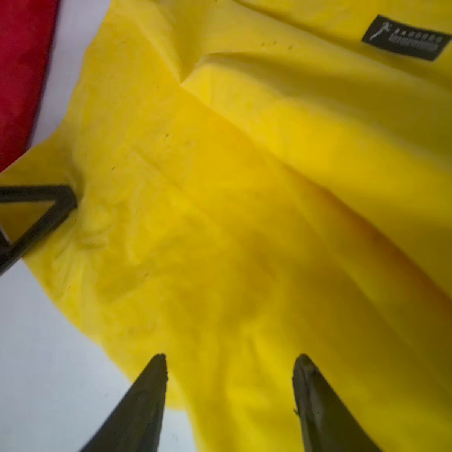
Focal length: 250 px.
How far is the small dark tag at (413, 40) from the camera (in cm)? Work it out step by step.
Actual span: about 3.7 cm
Edge pixels: (368, 28), (443, 49)
Span in the image = sqrt((443 - 368)^2 + (49 - 28)^2) = 78 px
Depth = focal length * actual span / span in the image = 250 * 3.7 / 78 = 11.9 cm
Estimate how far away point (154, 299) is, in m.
0.163
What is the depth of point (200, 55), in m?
0.163
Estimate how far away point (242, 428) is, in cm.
13.2
